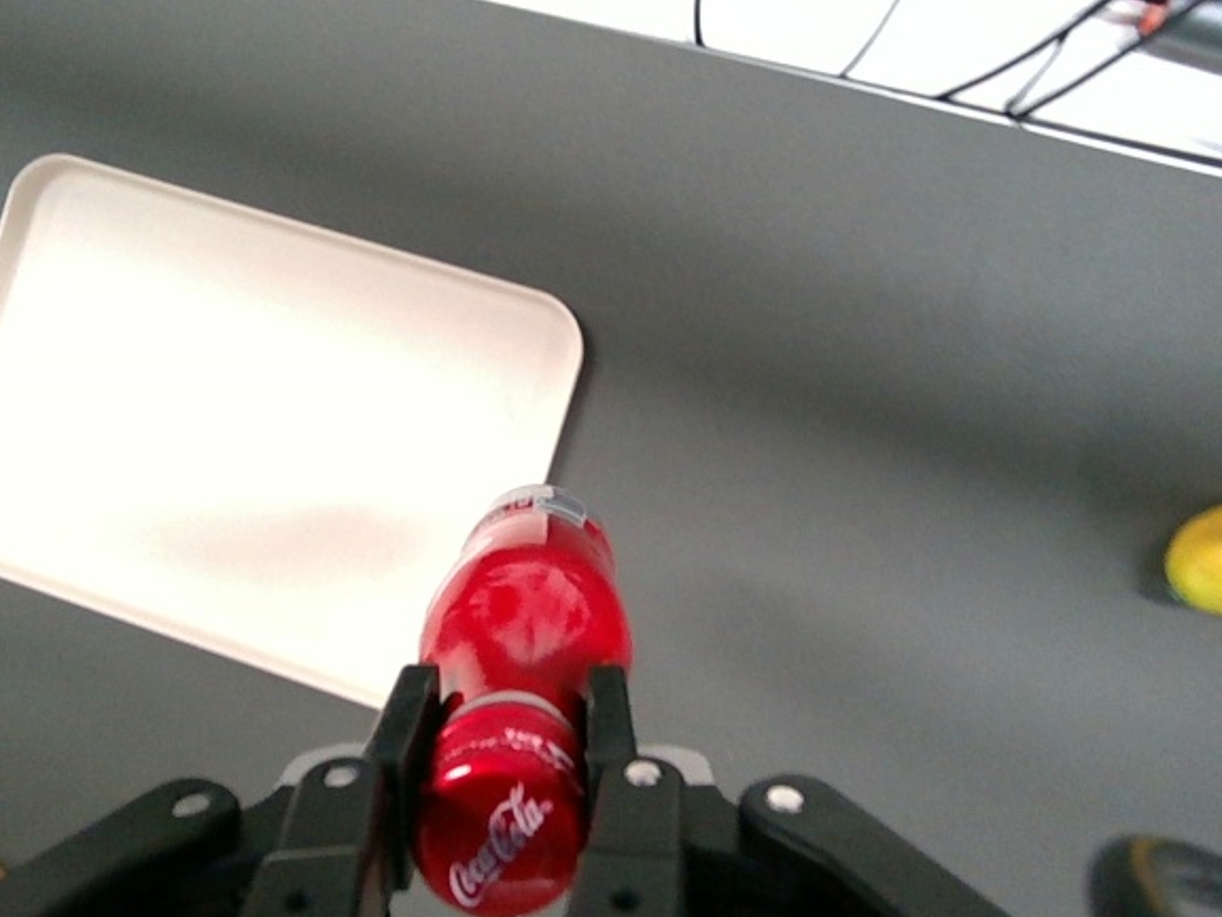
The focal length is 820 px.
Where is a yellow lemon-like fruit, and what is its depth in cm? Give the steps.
Location: (1182, 576)
Edges: (1193, 518), (1193, 606)
Apparent size = 606 - 518 = 88 px
Physical size ~ 5.0 cm
Distance from the camera = focal length * physical size / apparent size = 820 * 5.0 / 88 = 46.6 cm
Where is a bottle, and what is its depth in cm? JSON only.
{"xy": [527, 614], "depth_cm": 16.2}
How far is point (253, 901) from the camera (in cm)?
7.9
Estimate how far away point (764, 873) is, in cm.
9.6
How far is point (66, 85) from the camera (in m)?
0.520
